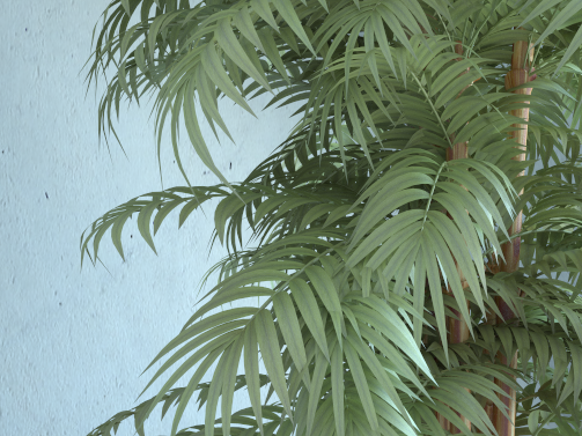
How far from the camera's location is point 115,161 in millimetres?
2175

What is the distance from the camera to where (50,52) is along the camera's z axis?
209 centimetres

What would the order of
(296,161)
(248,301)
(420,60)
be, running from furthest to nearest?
(248,301), (296,161), (420,60)

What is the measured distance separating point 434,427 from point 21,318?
48.4 inches

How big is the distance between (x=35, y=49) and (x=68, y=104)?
5.2 inches

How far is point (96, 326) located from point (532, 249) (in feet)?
3.70

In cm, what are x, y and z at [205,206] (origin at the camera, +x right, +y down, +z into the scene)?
(-19, -3, 231)

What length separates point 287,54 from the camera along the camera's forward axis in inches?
51.0

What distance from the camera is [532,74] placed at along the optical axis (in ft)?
4.13

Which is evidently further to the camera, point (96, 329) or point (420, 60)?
point (96, 329)

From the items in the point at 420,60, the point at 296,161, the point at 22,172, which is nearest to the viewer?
the point at 420,60

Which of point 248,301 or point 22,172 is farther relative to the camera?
point 248,301

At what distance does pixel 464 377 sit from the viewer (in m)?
1.09

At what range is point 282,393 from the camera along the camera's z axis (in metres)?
0.87

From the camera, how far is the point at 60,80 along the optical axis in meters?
2.10

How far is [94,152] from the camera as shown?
2.15 metres

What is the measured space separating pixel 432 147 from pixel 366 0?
20 centimetres

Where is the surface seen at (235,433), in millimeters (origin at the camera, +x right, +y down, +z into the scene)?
(-59, 226, 1078)

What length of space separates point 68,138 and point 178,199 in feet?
3.49

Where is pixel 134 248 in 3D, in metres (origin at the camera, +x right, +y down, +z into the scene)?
(-0.34, 0.06, 2.20)

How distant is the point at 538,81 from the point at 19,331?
1213 mm

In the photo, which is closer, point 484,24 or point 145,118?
point 484,24

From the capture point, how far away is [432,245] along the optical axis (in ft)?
3.21
